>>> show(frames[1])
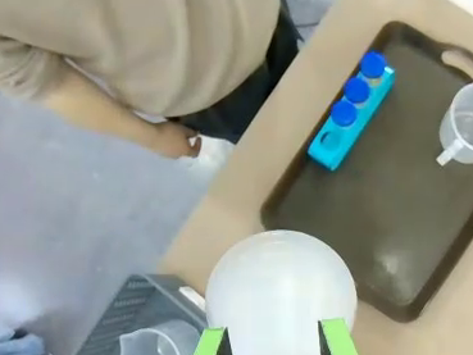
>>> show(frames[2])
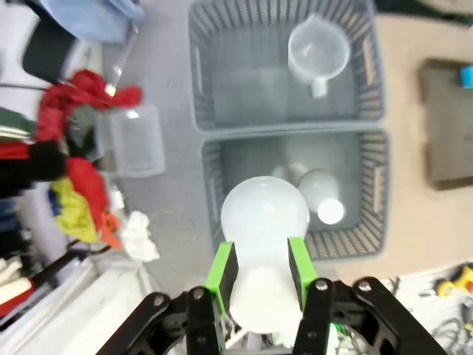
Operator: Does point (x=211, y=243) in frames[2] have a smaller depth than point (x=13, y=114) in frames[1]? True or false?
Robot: true
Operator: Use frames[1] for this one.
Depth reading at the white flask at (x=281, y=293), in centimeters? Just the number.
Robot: 18
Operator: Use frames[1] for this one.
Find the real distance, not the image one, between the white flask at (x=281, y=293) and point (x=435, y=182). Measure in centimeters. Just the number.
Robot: 55
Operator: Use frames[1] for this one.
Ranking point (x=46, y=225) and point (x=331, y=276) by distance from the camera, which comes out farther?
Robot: point (x=46, y=225)
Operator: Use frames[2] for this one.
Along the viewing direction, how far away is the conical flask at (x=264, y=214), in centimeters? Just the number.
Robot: 20
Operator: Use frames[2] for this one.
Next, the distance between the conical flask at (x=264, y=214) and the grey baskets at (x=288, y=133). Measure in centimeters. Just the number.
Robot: 23
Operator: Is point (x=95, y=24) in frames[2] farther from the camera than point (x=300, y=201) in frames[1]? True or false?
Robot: true
